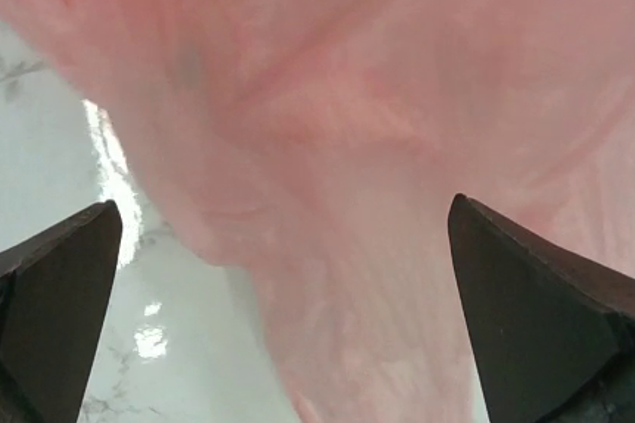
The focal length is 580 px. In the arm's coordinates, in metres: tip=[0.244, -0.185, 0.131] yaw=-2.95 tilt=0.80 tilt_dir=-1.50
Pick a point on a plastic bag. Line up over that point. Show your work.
Plastic bag: pixel (344, 6)
Spot straight below the gripper: (256, 162)
Error right in the picture ~ 0.038 m
Error up in the picture ~ 0.068 m
Picture right, in the arm's axes = (cos(yaw), sin(yaw)) = (cos(-2.95), sin(-2.95)) = (-0.982, -0.190)
Picture up, in the arm's axes = (-sin(yaw), cos(yaw)) = (0.190, -0.982)
Move = error right * picture right + error up * picture up = 0.038 * (-0.982, -0.190) + 0.068 * (0.190, -0.982) = (-0.024, -0.074) m
Target = tip + move = (0.244, -0.185) + (-0.024, -0.074) = (0.220, -0.259) m
Distance to move = sqrt((-0.024)**2 + (-0.074)**2) = 0.078 m
Lined up before the move (within 0.02 m)? 0.078 >= 0.02, so no
